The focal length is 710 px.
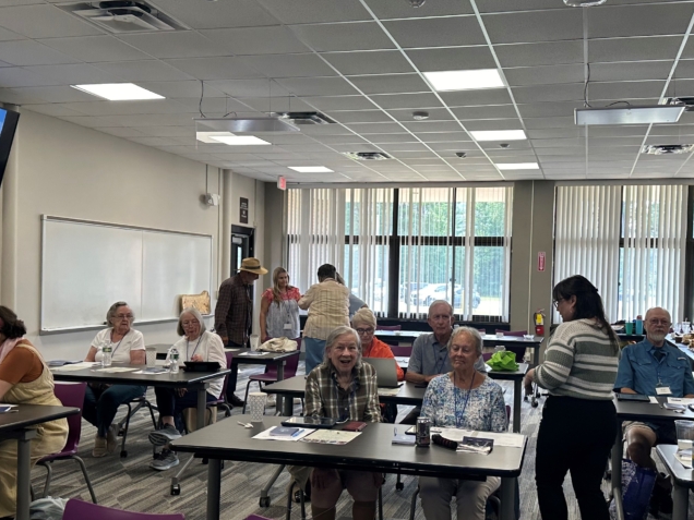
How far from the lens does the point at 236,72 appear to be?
5951 millimetres

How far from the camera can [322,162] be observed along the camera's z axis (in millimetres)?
10472

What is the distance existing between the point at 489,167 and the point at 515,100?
3990 millimetres

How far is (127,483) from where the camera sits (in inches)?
206

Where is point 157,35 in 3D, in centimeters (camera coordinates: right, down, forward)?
(-129, -154, 506)

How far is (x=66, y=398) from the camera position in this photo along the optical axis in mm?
4742

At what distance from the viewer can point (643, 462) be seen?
14.1 ft

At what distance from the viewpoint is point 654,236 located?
1132cm

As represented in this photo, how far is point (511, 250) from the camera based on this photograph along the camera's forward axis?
11.9m

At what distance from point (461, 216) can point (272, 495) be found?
8.11 metres

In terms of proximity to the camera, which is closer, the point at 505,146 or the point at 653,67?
the point at 653,67

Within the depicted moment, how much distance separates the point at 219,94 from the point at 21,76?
1639 millimetres

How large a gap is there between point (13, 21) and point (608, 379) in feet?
14.2

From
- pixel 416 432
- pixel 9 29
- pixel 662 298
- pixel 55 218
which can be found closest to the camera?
pixel 416 432

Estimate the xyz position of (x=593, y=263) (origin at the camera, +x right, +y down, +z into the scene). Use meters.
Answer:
(4.07, 0.06, 11.58)

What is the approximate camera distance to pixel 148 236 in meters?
9.58

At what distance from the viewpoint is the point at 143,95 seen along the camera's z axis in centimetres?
682

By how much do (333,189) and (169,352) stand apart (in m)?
7.24

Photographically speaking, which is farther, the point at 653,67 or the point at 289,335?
the point at 289,335

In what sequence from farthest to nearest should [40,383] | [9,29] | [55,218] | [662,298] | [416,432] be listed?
1. [662,298]
2. [55,218]
3. [9,29]
4. [40,383]
5. [416,432]

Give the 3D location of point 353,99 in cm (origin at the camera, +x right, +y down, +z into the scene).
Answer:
(6, -147, 667)

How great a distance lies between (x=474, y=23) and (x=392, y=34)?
0.57 m

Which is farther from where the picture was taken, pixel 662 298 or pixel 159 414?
pixel 662 298
